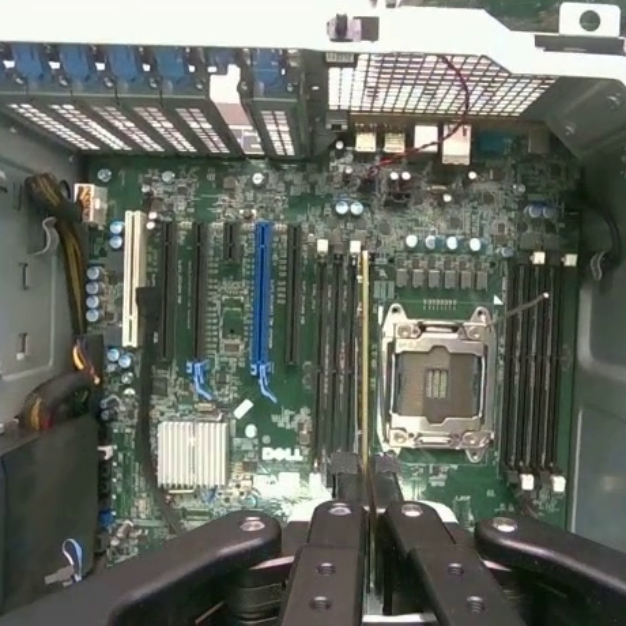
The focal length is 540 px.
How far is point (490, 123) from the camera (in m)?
0.321
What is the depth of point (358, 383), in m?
0.352
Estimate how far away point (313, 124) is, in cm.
33.2
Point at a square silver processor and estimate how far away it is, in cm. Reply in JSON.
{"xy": [437, 370], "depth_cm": 35.1}
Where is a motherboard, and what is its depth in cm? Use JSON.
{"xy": [392, 339], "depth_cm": 35.1}
